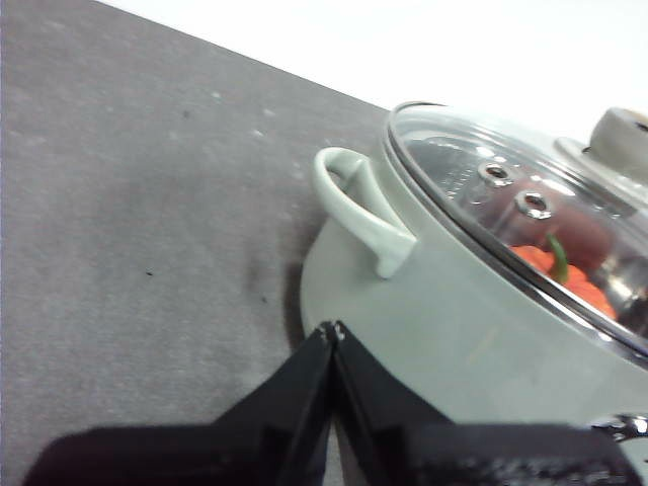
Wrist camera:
Depth estimate for the orange pumpkin at (573, 279), please. No need to be exact. Say it as you would aloud.
eleven inches
Depth to point (618, 35), please. No need to be exact. Say it as you would aloud.
thirty-one inches
In three-dimensional space, how far apart are the orange pumpkin at (573, 279) and the steamer at (456, 325)? No need to be exact. Say it as you would aloud.
five inches
